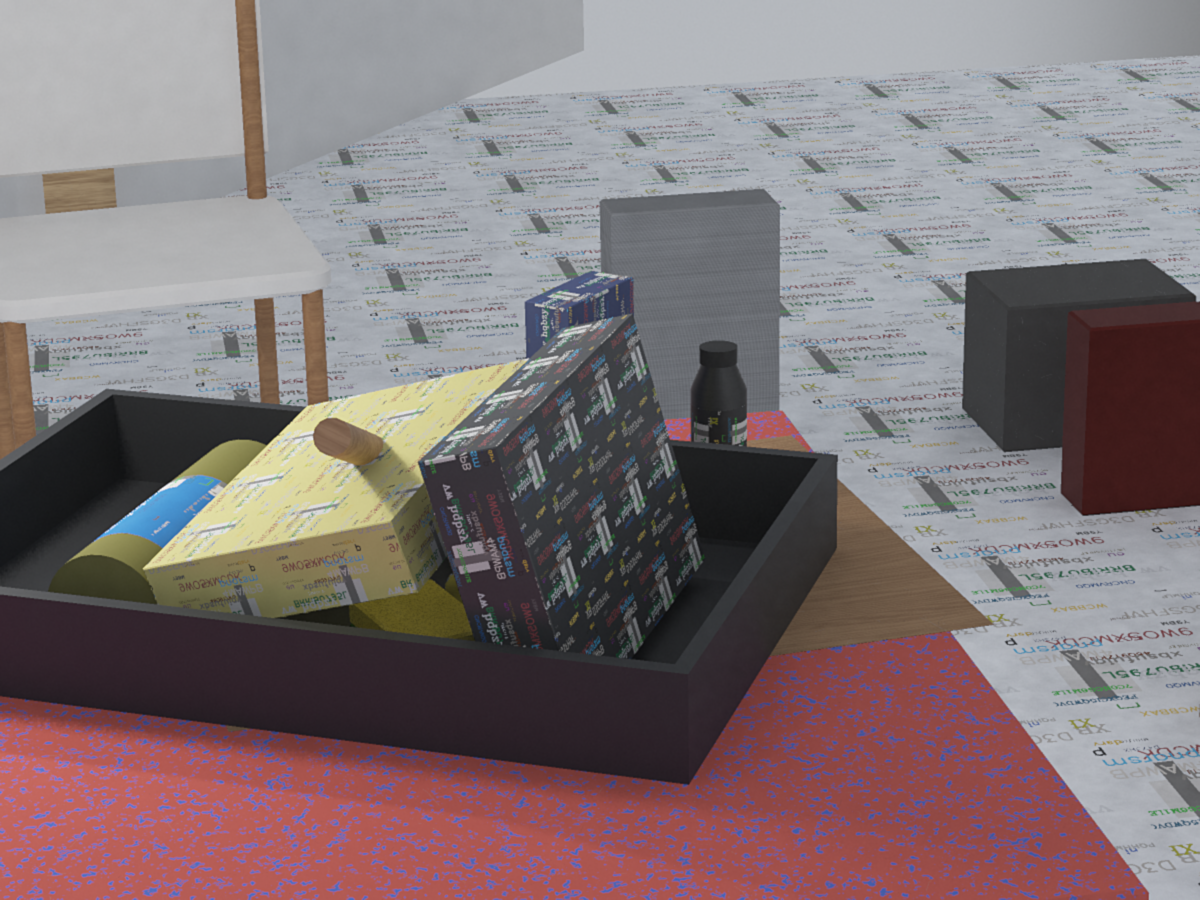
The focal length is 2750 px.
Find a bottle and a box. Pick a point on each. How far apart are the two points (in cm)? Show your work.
Bottle: at (718, 396), depth ≈ 214.3 cm
Box: at (324, 511), depth ≈ 180.3 cm
Offset across the image ≈ 28.5 cm
Depth offset = 214.3 − 180.3 = 34.0 cm
Straight-line distance = √(offset across the image² + depth offset²) = √(28.5² + 34.0²) = 44.4 cm
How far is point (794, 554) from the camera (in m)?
1.920
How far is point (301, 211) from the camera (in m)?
5.578
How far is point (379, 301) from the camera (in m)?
4.978
